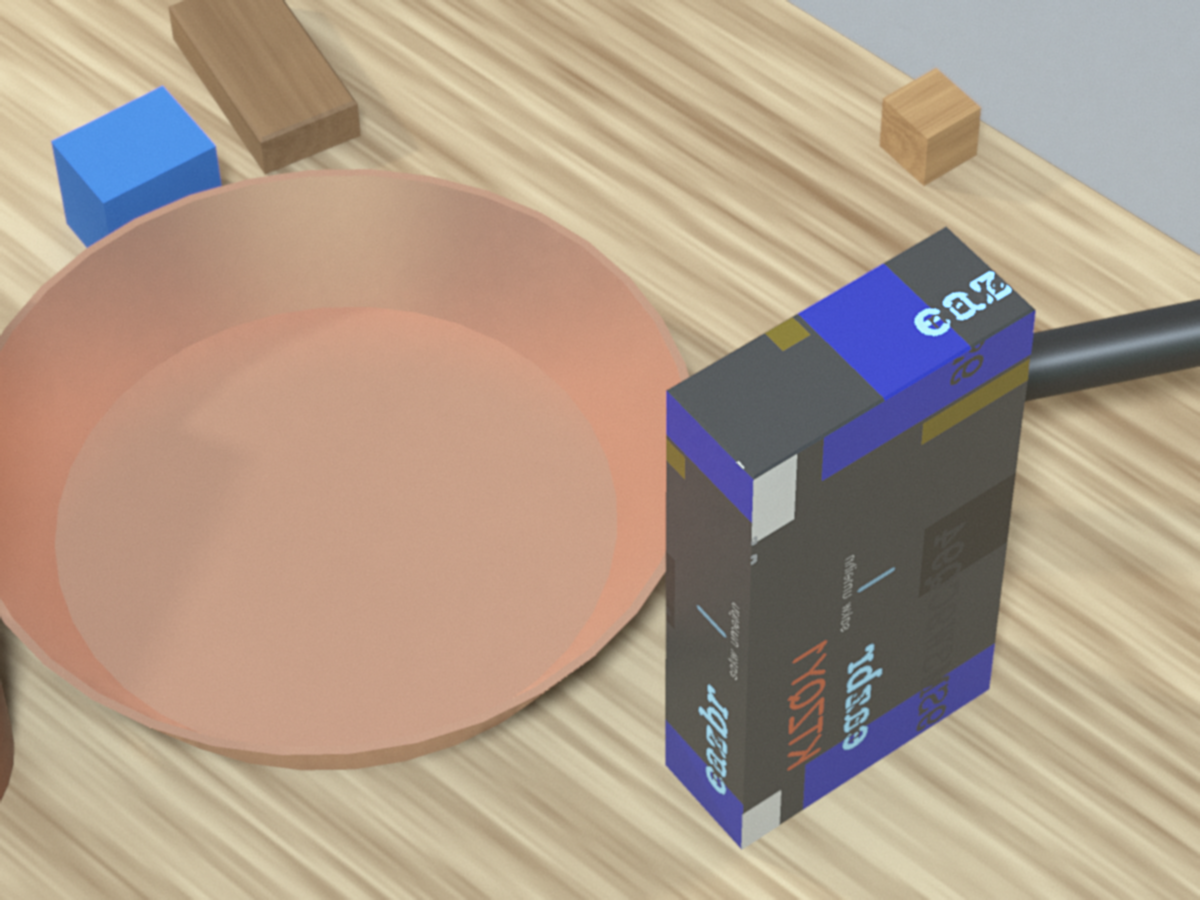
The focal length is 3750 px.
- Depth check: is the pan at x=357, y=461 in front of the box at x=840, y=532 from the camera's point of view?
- No
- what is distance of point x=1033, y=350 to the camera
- 1.20 meters
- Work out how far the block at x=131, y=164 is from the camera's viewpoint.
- 1.29 meters
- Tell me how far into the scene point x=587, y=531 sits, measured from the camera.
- 1.24 meters
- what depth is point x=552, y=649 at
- 1.21 meters
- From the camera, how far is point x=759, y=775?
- 1.14 meters
